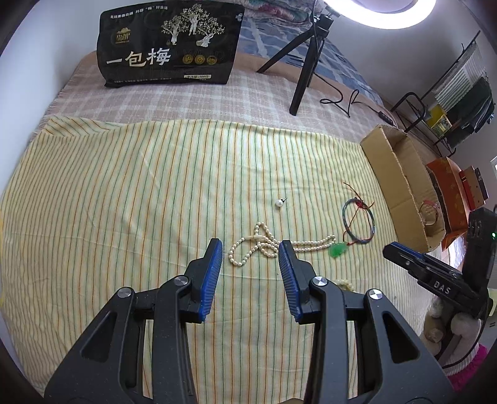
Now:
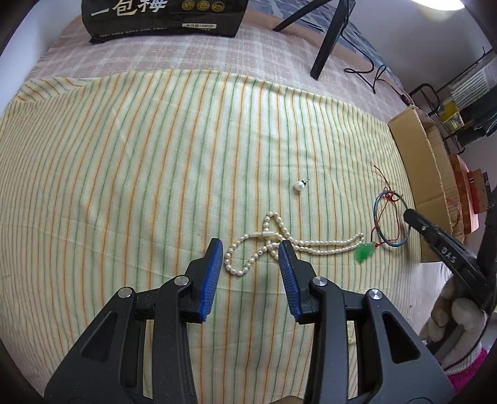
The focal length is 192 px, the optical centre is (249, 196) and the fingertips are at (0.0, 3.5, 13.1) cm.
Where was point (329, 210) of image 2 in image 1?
[304, 219]
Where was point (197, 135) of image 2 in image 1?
[205, 171]
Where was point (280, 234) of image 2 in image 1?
[267, 237]
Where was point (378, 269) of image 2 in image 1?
[353, 263]
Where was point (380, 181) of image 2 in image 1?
[350, 193]
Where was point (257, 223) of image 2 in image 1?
[250, 230]
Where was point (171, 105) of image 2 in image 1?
[184, 149]
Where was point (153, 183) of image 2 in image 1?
[177, 206]
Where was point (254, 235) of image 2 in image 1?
[248, 238]
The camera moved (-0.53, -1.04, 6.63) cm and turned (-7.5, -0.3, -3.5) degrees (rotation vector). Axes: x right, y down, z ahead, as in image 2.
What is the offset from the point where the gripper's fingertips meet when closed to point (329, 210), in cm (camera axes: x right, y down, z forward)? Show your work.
Match in image 1: (304, 219)
Lens distortion: too large to triangulate
Depth by eye: about 16.3 cm
Right of the camera: about 7.3 cm
Down from the camera: about 1.3 cm
Offset = (right, down, depth) - fingertips = (7.3, 1.3, 16.3) - (0.0, 3.5, 13.1) = (7.3, -2.2, 3.2) cm
Between the fingers? no
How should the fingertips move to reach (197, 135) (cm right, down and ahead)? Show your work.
Match in image 1: (205, 171)
Lens distortion: too large to triangulate
Depth by eye: about 14.4 cm
Right of the camera: about -4.2 cm
Down from the camera: about -4.8 cm
Offset = (right, down, depth) - fingertips = (-4.2, -4.8, 14.4) - (0.0, 3.5, 13.1) = (-4.2, -8.3, 1.3) cm
Between the fingers? no
